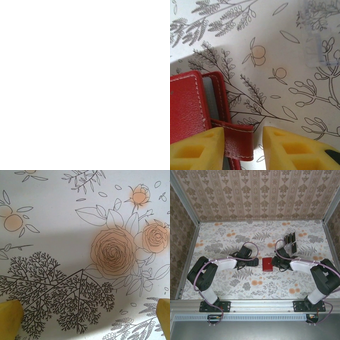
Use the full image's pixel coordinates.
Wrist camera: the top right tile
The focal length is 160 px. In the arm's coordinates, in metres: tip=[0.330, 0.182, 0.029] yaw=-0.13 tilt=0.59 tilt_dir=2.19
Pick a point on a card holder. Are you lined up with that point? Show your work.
Card holder: pixel (173, 106)
Where the gripper would land: (245, 132)
Error right in the image ≈ -0.052 m
Error up in the image ≈ 0.014 m
Image right, in the arm's axes = (cos(yaw), sin(yaw)) = (cos(-0.13), sin(-0.13)) = (0.992, -0.130)
Image up, in the arm's axes = (-sin(yaw), cos(yaw)) = (0.130, 0.992)
Move = error right × image right + error up × image up = -0.052 × (0.992, -0.130) + 0.014 × (0.130, 0.992) = (-0.050, 0.021) m
Goal = tip + move = (0.330, 0.182) + (-0.050, 0.021) = (0.280, 0.203) m
Length of the move = √((-0.050)² + 0.021²) = 0.054 m
Lined up (within 0.02 m)? 0.054 ≥ 0.02, so no
